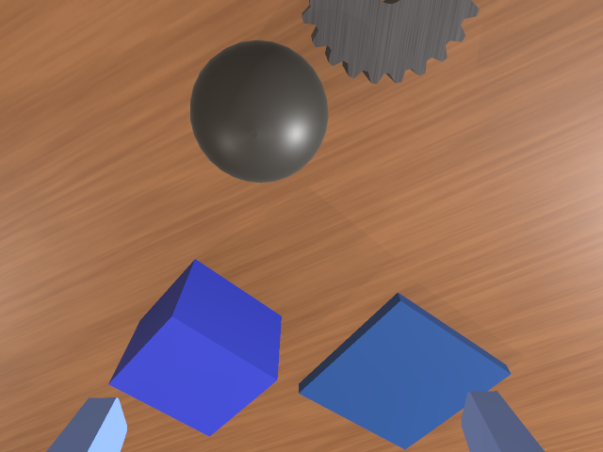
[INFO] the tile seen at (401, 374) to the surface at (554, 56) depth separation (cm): 6.4
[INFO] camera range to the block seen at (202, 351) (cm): 16.1
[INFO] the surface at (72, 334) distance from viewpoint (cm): 20.8
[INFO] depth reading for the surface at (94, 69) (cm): 14.9
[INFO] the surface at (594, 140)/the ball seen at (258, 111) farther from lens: surface at (594, 140)
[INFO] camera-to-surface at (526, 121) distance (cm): 15.7
